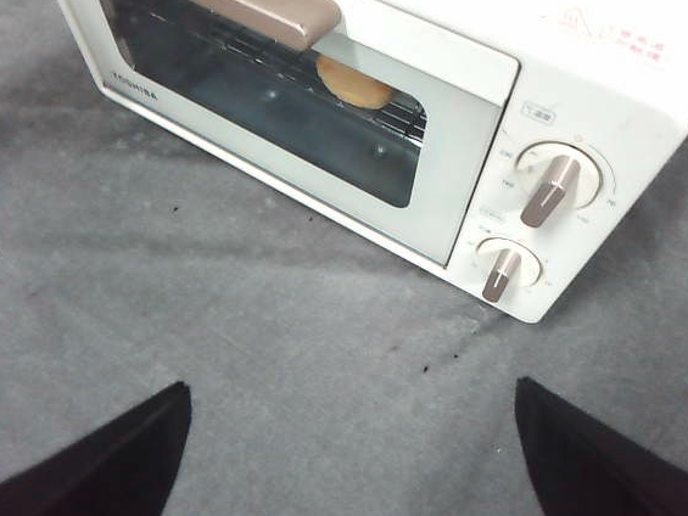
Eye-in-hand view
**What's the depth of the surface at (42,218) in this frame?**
The surface at (42,218) sits about 40.2 cm away.

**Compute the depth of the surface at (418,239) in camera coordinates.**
Around 34.5 cm.

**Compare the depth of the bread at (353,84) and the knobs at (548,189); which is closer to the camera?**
The knobs is nearer.

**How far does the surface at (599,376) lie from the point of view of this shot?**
The surface at (599,376) sits about 35.4 cm away.

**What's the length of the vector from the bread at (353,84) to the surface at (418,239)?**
Looks like 10.2 cm.

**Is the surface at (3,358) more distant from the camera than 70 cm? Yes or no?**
no

